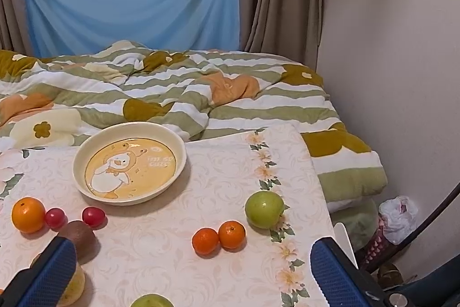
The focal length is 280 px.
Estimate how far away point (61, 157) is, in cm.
51.0
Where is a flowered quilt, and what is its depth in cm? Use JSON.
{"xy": [22, 102], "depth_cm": 93.6}
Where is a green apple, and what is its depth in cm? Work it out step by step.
Location: (265, 207)
Opposite edges: (254, 226), (272, 191)
Span in pixels = √((272 - 254)² + (226 - 191)²) = 39 px
Physical span ≈ 5.3 cm
Distance from the camera = focal length × physical span / span in pixels = 280 × 5.3 / 39 = 38.1 cm
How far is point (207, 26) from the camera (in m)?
1.514
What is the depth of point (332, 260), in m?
0.088
